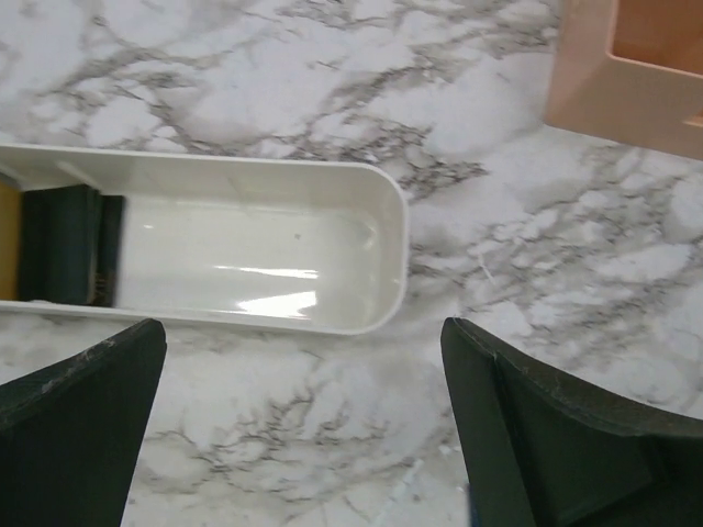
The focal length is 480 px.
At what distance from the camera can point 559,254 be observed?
0.365m

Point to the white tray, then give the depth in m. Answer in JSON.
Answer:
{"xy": [298, 318], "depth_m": 0.345}

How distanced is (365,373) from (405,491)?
0.276 feet

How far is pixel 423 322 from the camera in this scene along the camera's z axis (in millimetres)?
350

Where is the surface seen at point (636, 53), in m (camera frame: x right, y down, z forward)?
(0.216, -0.160, 0.371)

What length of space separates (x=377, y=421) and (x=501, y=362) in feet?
0.807

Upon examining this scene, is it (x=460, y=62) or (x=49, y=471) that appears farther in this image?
(x=460, y=62)

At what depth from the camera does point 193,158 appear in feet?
0.941

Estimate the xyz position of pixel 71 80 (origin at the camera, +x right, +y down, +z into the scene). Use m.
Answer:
(-0.227, -0.148, 0.373)

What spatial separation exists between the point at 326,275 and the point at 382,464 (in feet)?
0.457

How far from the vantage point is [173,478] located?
12.62 inches

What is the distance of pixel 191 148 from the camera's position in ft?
1.203

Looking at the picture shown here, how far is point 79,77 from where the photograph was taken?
374 millimetres

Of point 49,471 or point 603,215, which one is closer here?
point 49,471

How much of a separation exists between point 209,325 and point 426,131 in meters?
0.224

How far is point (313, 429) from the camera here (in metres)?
0.332

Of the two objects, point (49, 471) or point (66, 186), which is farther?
point (66, 186)

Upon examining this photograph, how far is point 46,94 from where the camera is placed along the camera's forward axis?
1.213 ft
